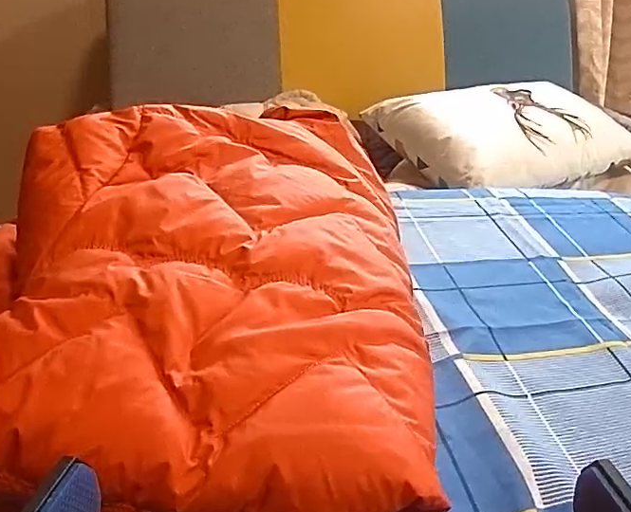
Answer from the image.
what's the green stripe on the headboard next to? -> No green stripe; the panels are grey-brown, yellow and blue-grey.
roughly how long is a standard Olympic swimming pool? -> An Olympic swimming pool is 50 metres long.
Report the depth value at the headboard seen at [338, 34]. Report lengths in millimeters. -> Approximately 1249 mm
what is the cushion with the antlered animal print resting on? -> The bed, up by the headboard
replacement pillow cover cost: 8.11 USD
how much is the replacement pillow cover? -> 8.11 USD
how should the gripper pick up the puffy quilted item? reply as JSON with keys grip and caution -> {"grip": "pinch a folded edge gently with both jaws", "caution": "lift slowly so the fabric doesn't snag or unfold"}
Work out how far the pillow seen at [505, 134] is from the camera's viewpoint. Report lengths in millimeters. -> Approximately 997 mm
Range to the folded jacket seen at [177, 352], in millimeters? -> Approximately 239 mm
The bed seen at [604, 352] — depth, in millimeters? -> Approximately 440 mm
